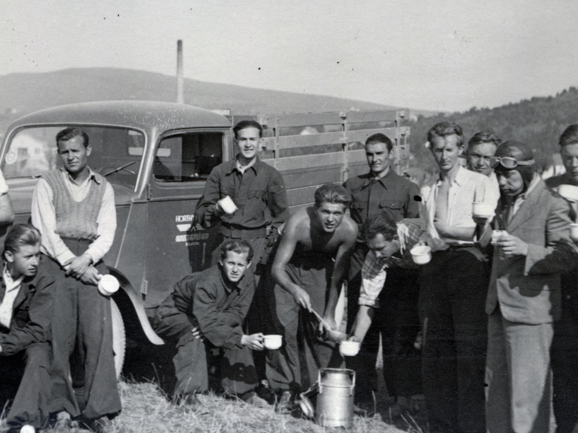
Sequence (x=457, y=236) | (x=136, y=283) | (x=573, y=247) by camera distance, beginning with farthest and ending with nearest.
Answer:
(x=136, y=283)
(x=457, y=236)
(x=573, y=247)

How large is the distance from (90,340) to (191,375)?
2.83ft

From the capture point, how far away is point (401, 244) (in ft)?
14.2

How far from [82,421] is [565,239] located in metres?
2.91

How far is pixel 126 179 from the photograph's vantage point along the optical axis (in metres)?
5.33

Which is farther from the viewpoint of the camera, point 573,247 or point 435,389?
point 435,389

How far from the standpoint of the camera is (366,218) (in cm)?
475

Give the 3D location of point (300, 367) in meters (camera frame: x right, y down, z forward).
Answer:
(0.07, 1.00, 4.79)

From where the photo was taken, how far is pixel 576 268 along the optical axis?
3656mm

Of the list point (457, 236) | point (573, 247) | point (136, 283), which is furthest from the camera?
point (136, 283)

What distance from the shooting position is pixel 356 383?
486 cm

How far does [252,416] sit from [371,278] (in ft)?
3.79

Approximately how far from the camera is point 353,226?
4.55 m

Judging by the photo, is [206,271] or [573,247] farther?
[206,271]

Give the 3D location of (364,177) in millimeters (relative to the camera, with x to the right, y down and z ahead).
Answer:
(514, -264, 4918)

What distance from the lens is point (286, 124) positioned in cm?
657

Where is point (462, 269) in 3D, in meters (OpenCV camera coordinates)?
(0.98, 0.30, 4.10)

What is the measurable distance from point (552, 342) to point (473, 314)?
1.72ft

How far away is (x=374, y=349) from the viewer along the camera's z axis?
4.77m

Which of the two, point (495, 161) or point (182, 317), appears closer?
point (495, 161)

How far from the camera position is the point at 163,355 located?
5.85 m

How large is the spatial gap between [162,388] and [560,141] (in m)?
3.11

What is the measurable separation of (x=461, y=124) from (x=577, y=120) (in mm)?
1851
